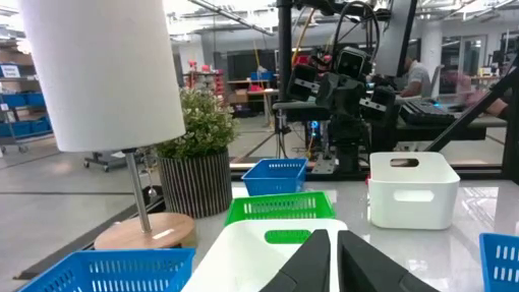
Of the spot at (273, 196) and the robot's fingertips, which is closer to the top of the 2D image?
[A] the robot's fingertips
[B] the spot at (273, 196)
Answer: B
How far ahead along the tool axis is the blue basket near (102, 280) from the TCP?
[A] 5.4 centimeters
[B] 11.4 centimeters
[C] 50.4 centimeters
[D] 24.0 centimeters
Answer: D
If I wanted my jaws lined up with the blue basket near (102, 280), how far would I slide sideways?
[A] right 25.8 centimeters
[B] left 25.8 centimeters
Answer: B
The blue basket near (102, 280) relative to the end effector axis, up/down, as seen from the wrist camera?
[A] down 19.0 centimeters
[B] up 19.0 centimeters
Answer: A
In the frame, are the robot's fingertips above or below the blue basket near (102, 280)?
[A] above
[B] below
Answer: A
